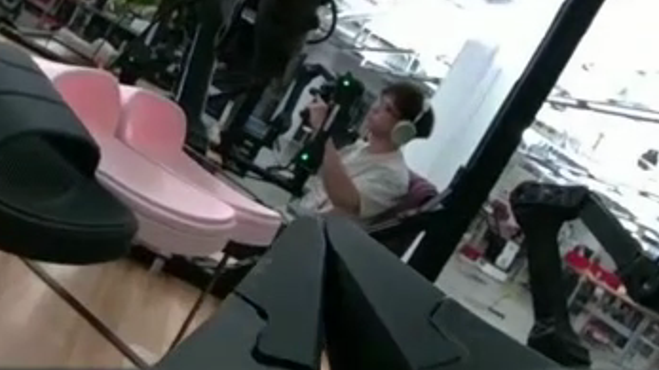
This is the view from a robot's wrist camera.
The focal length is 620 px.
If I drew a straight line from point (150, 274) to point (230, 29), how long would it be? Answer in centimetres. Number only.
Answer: 32.4
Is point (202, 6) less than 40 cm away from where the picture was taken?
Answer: Nope
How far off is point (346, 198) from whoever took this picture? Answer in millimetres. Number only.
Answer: 2131
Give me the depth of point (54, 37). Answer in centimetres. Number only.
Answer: 209.0
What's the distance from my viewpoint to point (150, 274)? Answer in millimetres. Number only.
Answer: 745
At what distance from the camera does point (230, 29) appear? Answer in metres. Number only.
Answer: 0.601
